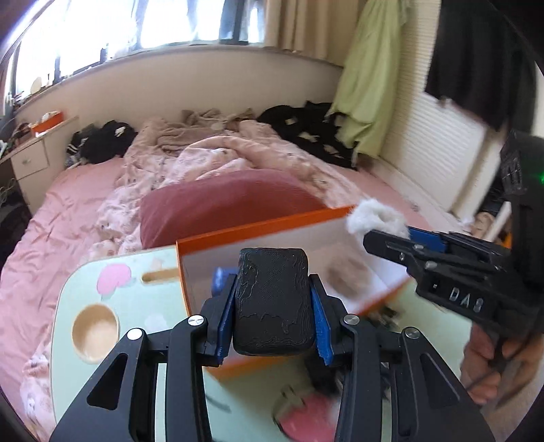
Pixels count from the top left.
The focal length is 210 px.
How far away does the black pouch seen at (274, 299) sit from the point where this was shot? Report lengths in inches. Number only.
3.7
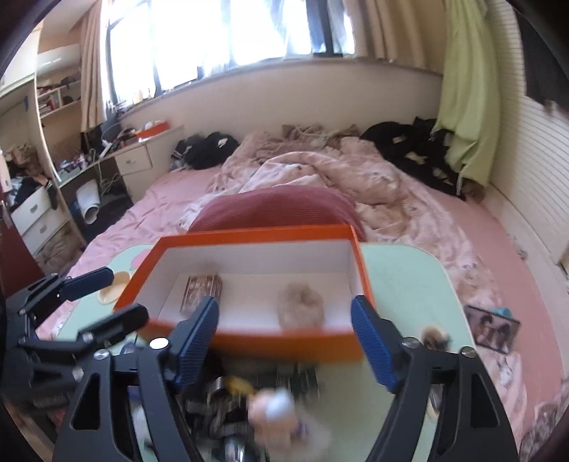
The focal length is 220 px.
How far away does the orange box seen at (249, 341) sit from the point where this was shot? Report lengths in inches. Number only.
6.4
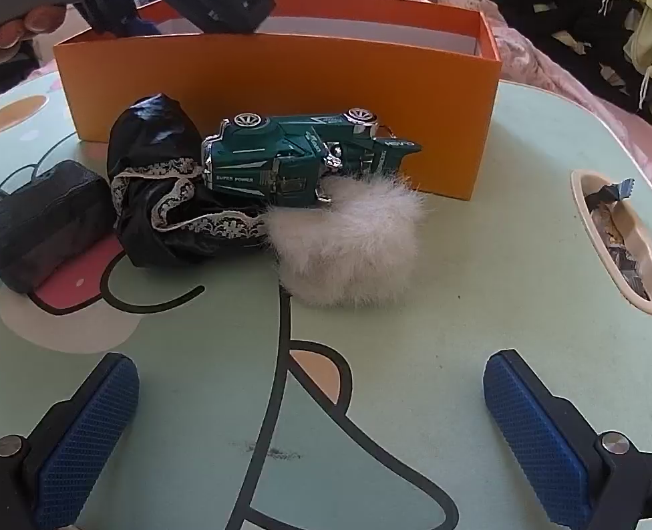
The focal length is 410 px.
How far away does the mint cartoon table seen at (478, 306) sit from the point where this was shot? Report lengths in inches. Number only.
5.9
